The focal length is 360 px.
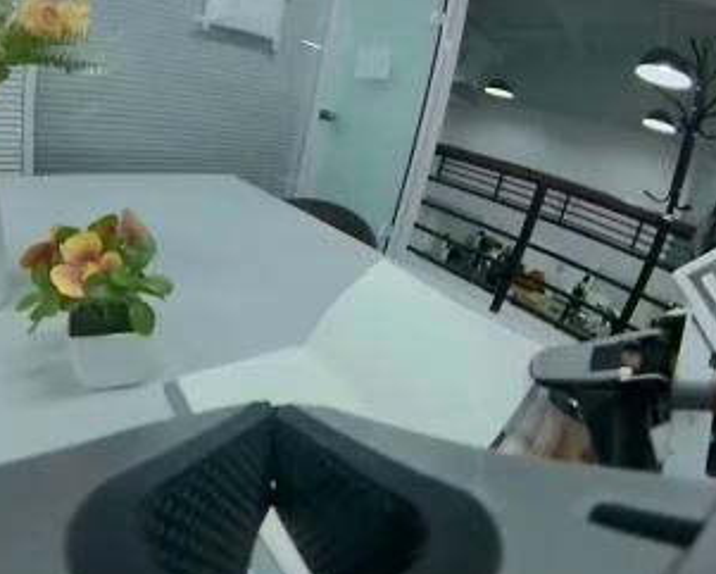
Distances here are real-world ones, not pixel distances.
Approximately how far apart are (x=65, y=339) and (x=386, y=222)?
7.245 feet

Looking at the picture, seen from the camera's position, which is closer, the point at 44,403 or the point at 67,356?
the point at 44,403

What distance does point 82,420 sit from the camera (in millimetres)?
231

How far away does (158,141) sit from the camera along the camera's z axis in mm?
1013

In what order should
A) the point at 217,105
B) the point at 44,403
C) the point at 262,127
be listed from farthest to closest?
the point at 262,127, the point at 217,105, the point at 44,403

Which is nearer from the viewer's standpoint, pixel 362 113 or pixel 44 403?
pixel 44 403

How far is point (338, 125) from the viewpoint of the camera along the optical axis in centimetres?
239.9

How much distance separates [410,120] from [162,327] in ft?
6.945

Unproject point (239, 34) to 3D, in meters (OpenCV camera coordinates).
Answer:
(-0.391, -0.893, 1.022)

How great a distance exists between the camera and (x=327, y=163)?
2.530 m

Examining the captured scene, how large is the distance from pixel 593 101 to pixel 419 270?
365.3cm

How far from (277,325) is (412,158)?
198.0 cm

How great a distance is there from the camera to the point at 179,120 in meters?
1.032

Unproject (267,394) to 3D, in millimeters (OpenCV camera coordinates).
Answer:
(-81, 101, 326)

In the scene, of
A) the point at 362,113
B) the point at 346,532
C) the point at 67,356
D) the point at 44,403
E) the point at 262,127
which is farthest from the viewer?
the point at 362,113

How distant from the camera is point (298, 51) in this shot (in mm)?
1239

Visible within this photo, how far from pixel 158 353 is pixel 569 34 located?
17.455ft

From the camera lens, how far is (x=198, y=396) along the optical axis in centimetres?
29.5

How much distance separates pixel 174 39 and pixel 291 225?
0.777 meters

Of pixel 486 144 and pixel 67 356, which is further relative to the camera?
pixel 486 144

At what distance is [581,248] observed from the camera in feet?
13.229

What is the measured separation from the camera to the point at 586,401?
0.263m

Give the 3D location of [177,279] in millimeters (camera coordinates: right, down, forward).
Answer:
(-248, -4, 454)
